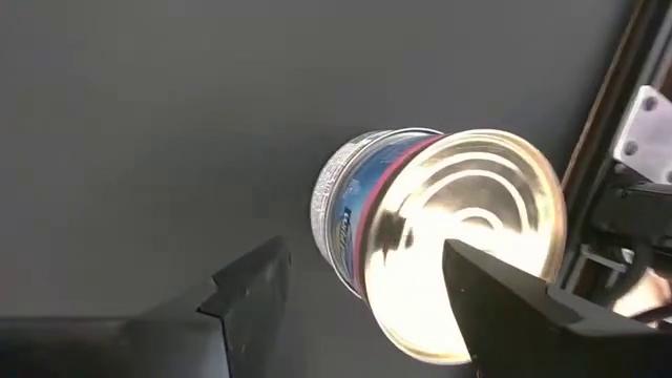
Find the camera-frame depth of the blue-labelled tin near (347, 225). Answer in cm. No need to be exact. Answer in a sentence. The z-distance from the camera to the blue-labelled tin near (347, 225) is 13 centimeters.
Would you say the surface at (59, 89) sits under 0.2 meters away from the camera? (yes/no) Yes.
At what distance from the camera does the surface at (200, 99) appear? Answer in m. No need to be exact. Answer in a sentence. The surface at (200, 99) is at a depth of 0.15 meters.
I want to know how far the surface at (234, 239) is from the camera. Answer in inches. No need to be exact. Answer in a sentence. The z-distance from the camera to the surface at (234, 239) is 7 inches.
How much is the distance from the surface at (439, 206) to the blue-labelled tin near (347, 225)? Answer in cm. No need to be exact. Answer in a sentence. A string stretched from the surface at (439, 206) to the blue-labelled tin near (347, 225) would measure 3 centimeters.
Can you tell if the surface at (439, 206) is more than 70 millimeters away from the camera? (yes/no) Yes.
